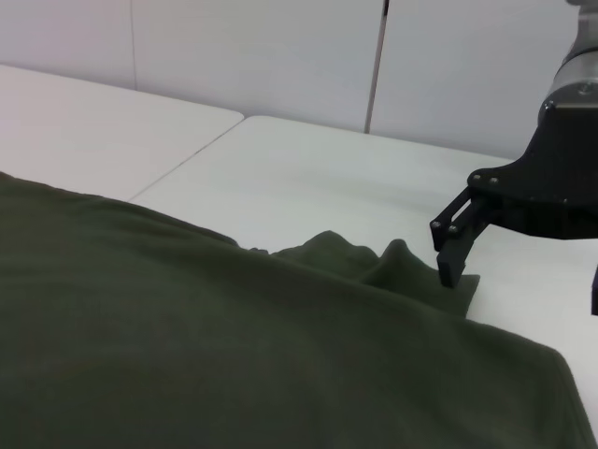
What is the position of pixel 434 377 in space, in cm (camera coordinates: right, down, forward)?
(9.6, 10.2, 39.0)

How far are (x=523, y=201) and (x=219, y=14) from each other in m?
0.642

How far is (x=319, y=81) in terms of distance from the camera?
2.671 ft

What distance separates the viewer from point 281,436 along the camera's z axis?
34.1 centimetres

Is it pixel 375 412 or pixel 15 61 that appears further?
pixel 15 61

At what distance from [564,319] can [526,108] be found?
37.6 centimetres

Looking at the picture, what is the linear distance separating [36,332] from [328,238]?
0.841ft

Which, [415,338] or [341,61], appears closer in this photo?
[415,338]

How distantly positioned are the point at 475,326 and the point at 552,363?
0.056m

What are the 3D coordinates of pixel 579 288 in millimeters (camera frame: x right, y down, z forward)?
(252, 54, 505)

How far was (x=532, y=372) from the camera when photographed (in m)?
0.394

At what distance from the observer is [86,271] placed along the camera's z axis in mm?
469

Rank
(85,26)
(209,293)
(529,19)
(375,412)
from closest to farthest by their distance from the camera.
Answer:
(375,412)
(209,293)
(529,19)
(85,26)

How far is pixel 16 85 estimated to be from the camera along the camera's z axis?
868 mm

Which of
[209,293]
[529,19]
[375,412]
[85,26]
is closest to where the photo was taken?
[375,412]

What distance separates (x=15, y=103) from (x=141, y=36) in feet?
0.673

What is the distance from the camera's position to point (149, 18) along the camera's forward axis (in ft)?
2.770

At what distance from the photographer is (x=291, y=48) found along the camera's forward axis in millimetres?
803

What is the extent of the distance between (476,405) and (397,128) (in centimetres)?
51.0

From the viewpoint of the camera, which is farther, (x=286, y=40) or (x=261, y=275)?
(x=286, y=40)

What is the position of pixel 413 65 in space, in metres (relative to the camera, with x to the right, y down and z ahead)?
(0.162, -0.218, 0.767)

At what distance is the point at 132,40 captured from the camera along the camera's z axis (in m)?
0.868

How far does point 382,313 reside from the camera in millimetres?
439
